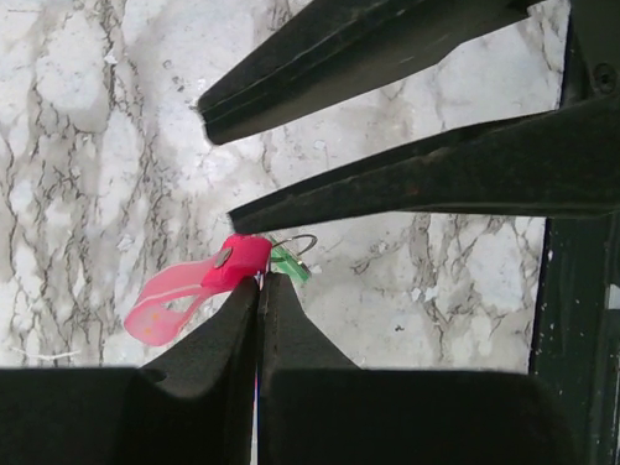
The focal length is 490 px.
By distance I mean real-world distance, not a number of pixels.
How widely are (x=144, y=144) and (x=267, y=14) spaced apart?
0.402 ft

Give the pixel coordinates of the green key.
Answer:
(290, 267)

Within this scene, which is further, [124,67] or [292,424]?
[124,67]

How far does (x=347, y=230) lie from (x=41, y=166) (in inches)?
7.90

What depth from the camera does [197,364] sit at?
79 mm

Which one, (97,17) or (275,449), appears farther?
(97,17)

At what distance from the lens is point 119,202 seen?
0.996ft

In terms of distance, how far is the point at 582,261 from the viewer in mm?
341

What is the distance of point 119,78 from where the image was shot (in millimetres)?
310

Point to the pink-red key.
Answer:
(189, 293)

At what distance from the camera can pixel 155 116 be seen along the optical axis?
31.1 cm

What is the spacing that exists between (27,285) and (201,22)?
20.4cm

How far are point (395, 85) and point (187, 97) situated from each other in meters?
0.140

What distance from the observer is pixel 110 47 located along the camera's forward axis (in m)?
0.311

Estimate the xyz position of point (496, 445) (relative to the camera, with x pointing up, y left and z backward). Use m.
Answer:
(-0.013, -0.012, -0.031)

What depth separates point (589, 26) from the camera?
0.102m

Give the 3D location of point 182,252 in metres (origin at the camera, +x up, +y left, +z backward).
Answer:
(-0.013, 0.081, -0.306)

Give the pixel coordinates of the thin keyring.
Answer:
(301, 244)

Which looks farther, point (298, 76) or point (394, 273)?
point (394, 273)

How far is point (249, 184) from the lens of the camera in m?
0.315
